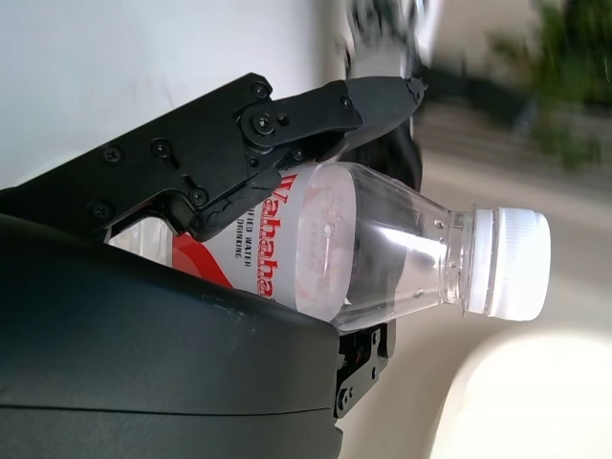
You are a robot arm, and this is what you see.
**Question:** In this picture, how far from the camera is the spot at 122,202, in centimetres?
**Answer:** 7.2 cm.

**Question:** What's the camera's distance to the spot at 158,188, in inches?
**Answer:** 2.9 in.

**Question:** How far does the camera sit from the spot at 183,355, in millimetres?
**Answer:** 63 mm.

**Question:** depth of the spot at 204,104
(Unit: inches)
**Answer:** 3.2 in.

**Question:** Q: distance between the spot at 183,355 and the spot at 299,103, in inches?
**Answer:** 2.4 in.

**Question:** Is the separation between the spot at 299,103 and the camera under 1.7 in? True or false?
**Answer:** False.

